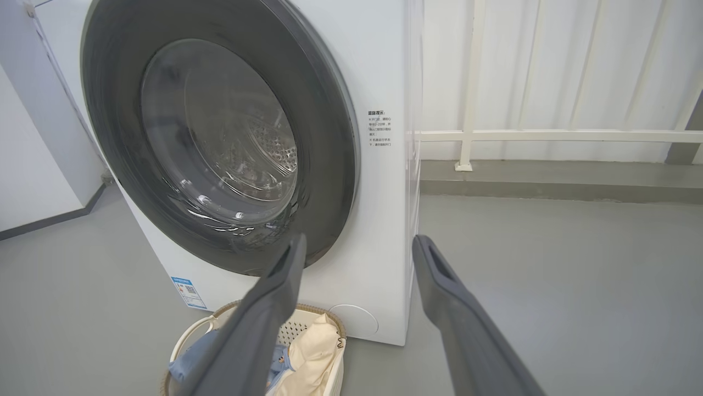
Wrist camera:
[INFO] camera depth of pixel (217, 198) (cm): 51.8
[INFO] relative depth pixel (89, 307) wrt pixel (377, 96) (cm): 43.3
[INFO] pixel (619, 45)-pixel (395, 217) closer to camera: pixel (395, 217)
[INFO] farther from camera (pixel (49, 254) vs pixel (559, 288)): pixel (49, 254)
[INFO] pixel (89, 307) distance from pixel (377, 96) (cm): 100.9
